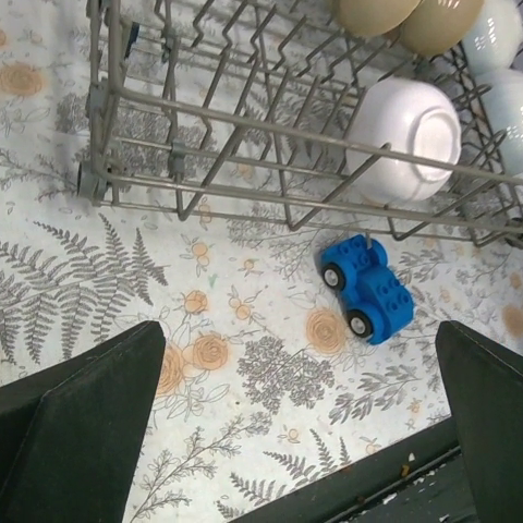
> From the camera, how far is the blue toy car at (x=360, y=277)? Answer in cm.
Maybe 40.8cm.
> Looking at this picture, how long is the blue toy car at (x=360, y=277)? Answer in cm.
It comes to about 9.2cm.
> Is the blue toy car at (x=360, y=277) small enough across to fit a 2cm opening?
No.
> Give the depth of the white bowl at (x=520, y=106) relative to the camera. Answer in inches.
Roughly 18.5in.
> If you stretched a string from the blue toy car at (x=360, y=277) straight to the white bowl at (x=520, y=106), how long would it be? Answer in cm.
They're about 24.8cm apart.
